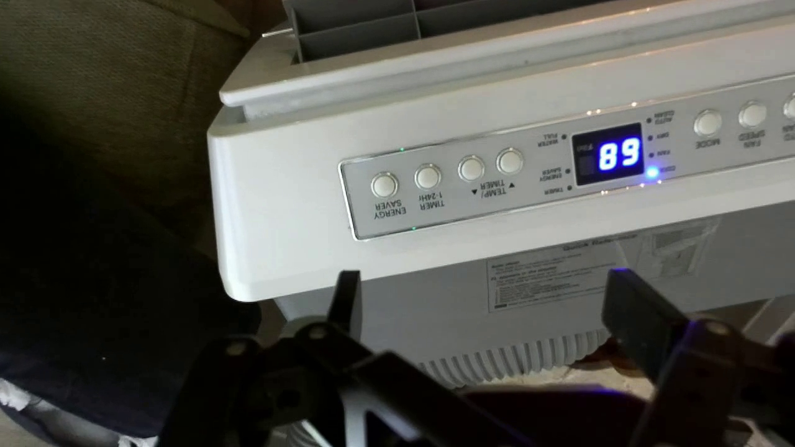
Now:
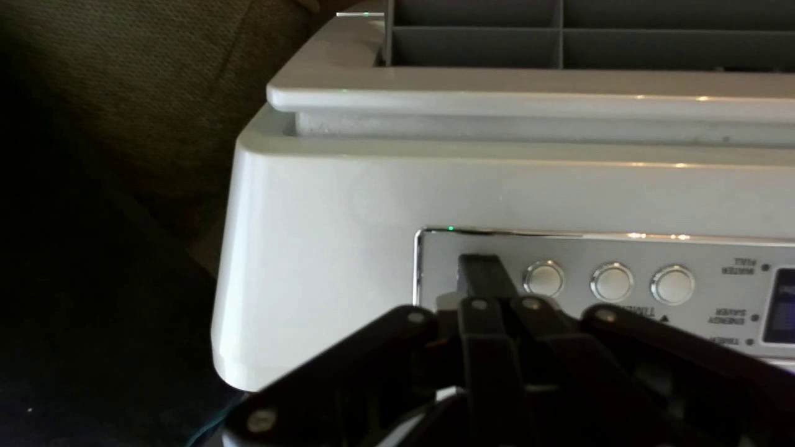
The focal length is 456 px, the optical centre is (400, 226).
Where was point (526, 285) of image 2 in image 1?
[417, 183]
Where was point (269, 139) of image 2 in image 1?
[229, 127]
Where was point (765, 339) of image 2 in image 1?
[578, 183]
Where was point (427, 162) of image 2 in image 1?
[334, 117]
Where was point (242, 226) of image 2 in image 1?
[224, 189]
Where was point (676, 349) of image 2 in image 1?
on the gripper
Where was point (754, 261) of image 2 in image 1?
[556, 134]
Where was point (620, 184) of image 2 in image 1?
[459, 103]
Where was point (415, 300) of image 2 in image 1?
[348, 211]
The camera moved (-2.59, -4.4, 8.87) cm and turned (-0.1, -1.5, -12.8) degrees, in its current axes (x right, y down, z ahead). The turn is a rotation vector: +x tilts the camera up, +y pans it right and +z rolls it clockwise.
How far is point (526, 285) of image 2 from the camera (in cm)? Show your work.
Same point in image 1: (417, 183)
Lens distortion: small
With the camera's turn undone = (417, 183) rotated by (0.1, 1.5, 12.8) degrees = (438, 188)
Disparity in y = 188 - 285 = -97 px
Pixels from centre = 188 - 226 = -38 px
Depth = (focal length * move down - pixels from centre * move ahead) / disparity = (456 * (-4.4) - (-38) * 8.87) / (-97) = (-2006.4 - (-337.06)) / (-97) = -1669.34 / (-97) = 17.2 cm
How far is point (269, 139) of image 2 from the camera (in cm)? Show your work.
Same point in image 1: (229, 127)
Lens distortion: small
With the camera's turn undone = (229, 127) rotated by (0.1, 1.5, 12.8) degrees = (268, 93)
Disparity in y = 93 - 139 = -46 px
Pixels from centre = 93 - 226 = -133 px
Depth = (focal length * move down - pixels from centre * move ahead) / disparity = (456 * (-4.4) - (-133) * 8.87) / (-46) = (-2006.4 - (-1179.71)) / (-46) = -826.69 / (-46) = 18.0 cm
